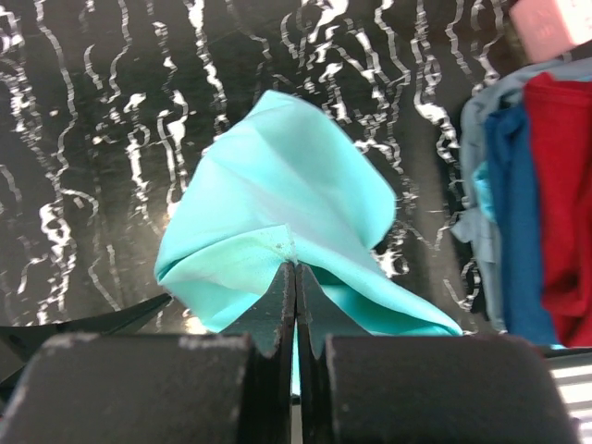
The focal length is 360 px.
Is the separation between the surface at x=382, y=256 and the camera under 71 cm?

yes

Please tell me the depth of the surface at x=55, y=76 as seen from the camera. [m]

0.345 m

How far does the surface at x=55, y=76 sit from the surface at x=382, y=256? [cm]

36.3 cm

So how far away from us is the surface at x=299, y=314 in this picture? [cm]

9.3 cm

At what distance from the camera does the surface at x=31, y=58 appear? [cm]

34.3 cm

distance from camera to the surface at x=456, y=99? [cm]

34.2 cm

